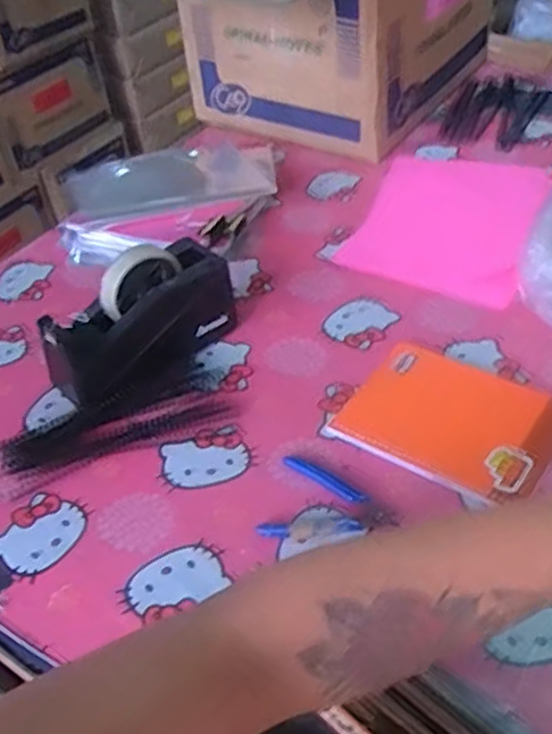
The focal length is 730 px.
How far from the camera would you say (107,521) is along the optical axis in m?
0.66

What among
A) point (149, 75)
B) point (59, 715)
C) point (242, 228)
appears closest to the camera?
point (59, 715)

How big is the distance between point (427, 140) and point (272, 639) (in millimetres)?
1000

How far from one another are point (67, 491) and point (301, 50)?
2.388 feet

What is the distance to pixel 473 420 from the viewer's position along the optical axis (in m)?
0.74

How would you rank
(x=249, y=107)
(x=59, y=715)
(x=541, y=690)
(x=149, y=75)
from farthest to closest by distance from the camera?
(x=149, y=75) → (x=249, y=107) → (x=541, y=690) → (x=59, y=715)

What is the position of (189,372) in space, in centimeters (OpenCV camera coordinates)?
(-9.2, 0.7, 78.0)

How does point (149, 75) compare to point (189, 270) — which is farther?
point (149, 75)

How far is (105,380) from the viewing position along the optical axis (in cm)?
75.3

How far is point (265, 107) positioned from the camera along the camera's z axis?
120.0 cm

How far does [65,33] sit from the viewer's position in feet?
7.21

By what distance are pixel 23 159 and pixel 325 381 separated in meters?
1.80

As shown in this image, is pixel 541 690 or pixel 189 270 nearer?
pixel 541 690

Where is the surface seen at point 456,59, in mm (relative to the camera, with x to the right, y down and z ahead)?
(296, -502, 1233)

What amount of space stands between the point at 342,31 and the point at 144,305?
0.52m

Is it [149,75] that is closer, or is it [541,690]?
[541,690]

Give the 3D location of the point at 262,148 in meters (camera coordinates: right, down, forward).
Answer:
(-0.020, -0.340, 1.172)

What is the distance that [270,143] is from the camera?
1.17 metres

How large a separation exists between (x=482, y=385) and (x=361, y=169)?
0.48 metres

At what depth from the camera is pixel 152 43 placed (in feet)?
8.17

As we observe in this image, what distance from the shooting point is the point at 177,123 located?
107.78 inches

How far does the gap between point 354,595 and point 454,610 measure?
4.5cm

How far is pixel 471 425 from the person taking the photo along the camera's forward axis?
2.411 ft
